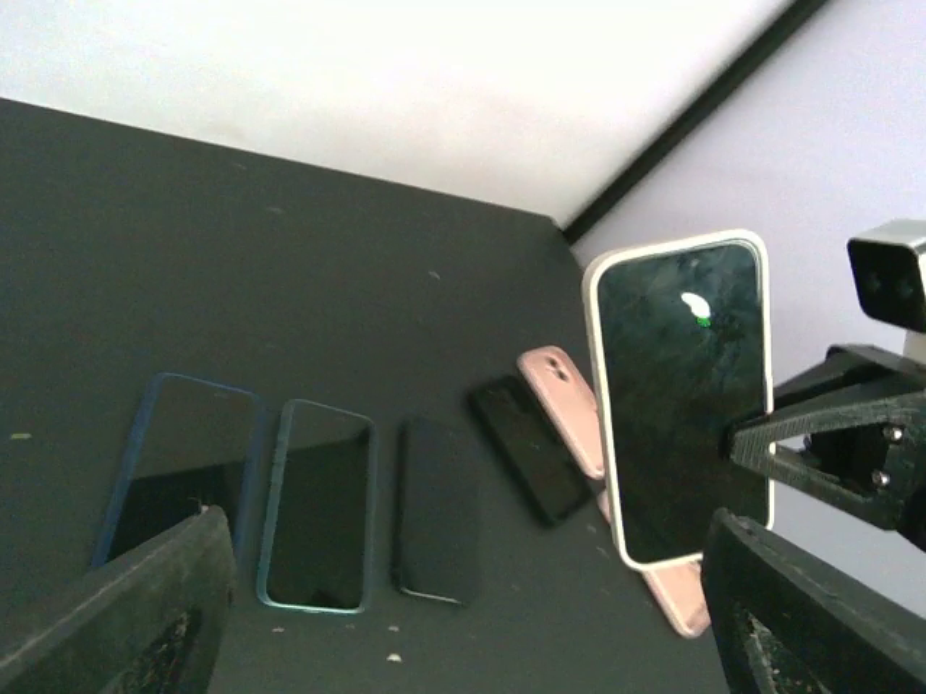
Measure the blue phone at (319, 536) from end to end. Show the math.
True size ≈ 14.5 cm
Edges: (309, 610), (337, 409)
Size in the image = √((337 - 309)² + (610 - 409)²) = 203 px
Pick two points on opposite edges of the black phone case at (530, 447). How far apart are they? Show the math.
True size ≈ 14.6 cm
Edges: (491, 384), (571, 513)
Size in the image = √((571 - 491)² + (513 - 384)²) = 152 px
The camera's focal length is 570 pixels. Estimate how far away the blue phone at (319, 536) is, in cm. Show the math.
Depth = focal length × true size / size in the image = 570 × 14.5 / 203 = 40.7 cm
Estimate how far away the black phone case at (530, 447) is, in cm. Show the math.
Depth = focal length × true size / size in the image = 570 × 14.6 / 152 = 54.8 cm
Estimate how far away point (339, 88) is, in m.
0.552
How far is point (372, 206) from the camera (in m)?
0.633
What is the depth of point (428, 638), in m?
0.389
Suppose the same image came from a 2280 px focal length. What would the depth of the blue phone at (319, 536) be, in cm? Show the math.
Depth = focal length × true size / size in the image = 2280 × 14.5 / 203 = 162.9 cm
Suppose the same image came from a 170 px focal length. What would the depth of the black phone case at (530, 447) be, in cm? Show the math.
Depth = focal length × true size / size in the image = 170 × 14.6 / 152 = 16.3 cm
